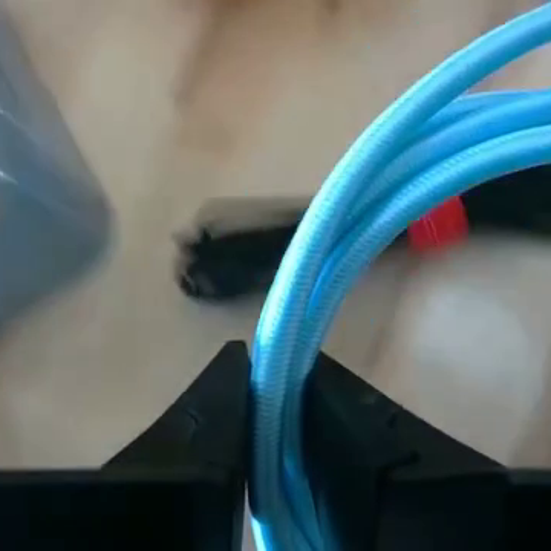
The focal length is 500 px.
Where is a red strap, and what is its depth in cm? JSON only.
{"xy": [440, 230], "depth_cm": 16.5}
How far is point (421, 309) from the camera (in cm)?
18.5
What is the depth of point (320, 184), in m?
0.200
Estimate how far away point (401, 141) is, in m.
0.082
